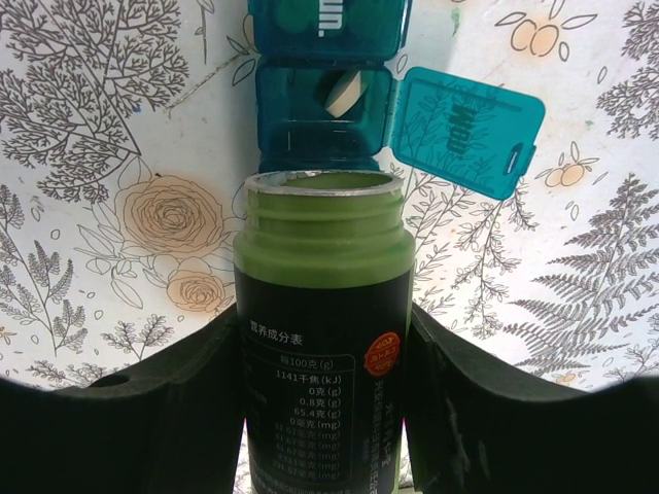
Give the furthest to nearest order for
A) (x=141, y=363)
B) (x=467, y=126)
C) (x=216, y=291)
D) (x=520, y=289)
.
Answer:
1. (x=520, y=289)
2. (x=216, y=291)
3. (x=467, y=126)
4. (x=141, y=363)

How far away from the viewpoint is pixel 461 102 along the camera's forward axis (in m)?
0.10

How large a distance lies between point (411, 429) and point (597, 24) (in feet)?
0.46

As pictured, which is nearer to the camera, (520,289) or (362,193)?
(362,193)

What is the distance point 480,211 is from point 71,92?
0.16 meters

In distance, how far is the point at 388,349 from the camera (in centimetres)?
10.2

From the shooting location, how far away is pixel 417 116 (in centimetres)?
11.4

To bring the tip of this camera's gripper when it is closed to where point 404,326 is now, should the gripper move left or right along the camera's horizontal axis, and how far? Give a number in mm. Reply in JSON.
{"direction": "right", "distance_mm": 21}

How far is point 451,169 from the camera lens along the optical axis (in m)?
0.12

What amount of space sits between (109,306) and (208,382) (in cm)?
12.2

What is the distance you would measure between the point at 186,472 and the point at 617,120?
0.599 ft

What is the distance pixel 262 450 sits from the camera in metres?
0.11

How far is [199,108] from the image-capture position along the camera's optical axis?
13.2 centimetres

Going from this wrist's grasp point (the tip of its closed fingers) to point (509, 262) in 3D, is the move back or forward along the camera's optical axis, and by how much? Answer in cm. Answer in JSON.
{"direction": "forward", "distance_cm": 4.8}

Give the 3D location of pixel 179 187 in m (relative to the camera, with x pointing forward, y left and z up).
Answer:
(0.150, 0.056, 0.024)

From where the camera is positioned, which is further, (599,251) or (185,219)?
(599,251)

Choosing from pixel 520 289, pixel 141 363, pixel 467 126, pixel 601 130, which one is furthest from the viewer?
pixel 520 289

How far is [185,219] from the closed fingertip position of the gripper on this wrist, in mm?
65

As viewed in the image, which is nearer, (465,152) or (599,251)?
(465,152)

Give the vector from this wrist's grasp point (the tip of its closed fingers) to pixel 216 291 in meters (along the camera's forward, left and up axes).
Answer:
(0.037, 0.051, 0.001)

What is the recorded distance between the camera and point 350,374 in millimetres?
98

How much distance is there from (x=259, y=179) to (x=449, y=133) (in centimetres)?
5.3

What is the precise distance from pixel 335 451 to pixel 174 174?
4.22 inches

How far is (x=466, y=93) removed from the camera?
0.339 ft

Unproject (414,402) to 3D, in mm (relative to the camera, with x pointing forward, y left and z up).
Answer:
(113, -24, -42)

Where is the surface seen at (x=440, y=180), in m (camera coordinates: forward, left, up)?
(0.162, -0.044, 0.028)

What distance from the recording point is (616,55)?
13.7cm
